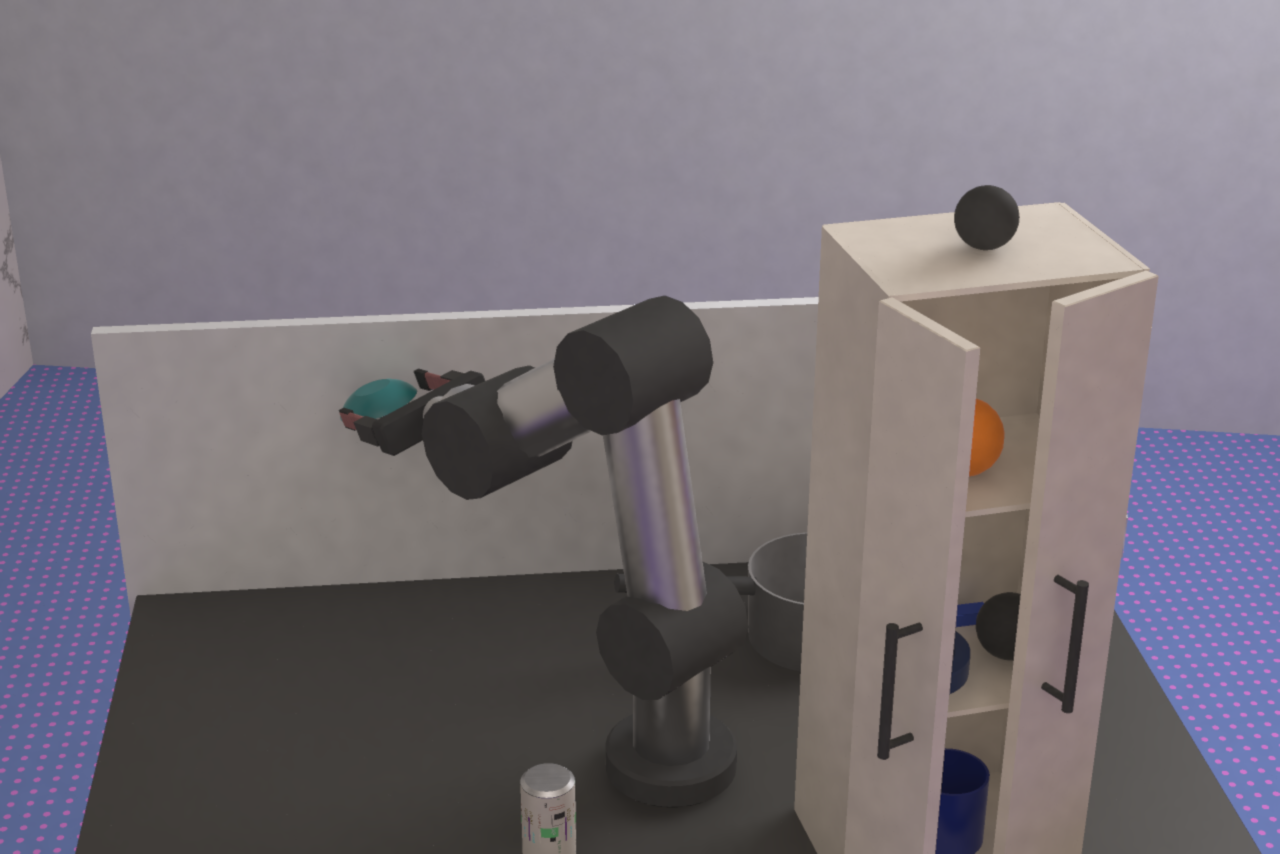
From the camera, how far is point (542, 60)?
14.418ft

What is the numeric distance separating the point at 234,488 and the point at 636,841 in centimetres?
71.3

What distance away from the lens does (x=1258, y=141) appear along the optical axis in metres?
4.27

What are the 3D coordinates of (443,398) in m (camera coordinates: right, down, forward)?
(-0.210, -0.030, 2.059)

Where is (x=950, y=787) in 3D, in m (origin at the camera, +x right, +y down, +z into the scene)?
(0.325, 0.377, 2.013)

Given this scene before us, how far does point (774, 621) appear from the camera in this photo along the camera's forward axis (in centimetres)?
226.1

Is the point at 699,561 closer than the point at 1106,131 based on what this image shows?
Yes

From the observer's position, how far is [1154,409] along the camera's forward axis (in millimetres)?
4595

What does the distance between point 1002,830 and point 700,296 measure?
286.8 cm

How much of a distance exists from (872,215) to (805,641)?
265.0 cm

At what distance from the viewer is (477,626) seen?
235.9cm

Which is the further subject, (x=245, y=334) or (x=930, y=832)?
(x=245, y=334)

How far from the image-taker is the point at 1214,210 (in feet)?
14.29

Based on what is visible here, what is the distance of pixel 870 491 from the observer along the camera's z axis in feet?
5.48

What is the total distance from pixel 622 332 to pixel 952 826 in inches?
23.62

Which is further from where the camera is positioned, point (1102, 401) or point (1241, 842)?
point (1241, 842)

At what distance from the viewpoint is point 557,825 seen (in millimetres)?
1871
